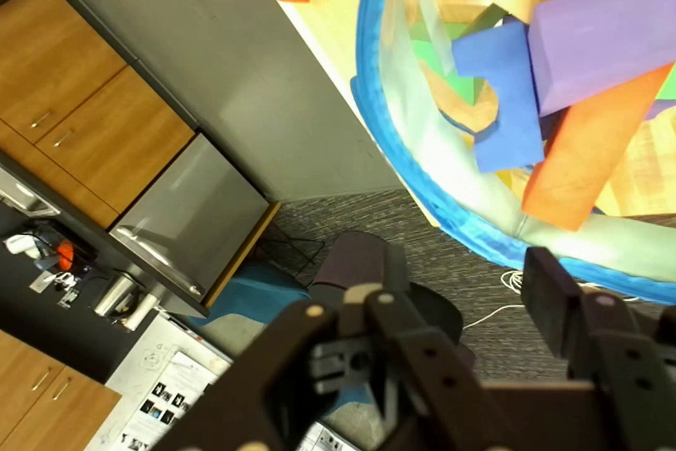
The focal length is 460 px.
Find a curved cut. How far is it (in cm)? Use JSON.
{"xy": [521, 103], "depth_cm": 25.2}
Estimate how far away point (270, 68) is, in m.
1.875
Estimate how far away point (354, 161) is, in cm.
207.1
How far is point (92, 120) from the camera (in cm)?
210.8
